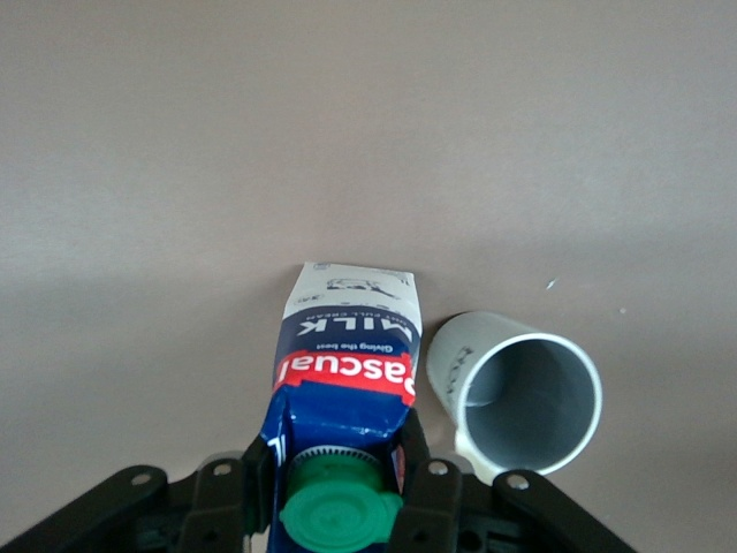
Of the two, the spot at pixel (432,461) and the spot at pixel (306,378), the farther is the spot at pixel (306,378).
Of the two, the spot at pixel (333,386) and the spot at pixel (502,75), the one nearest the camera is the spot at pixel (333,386).
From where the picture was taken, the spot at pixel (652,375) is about 35.5 centimeters away.
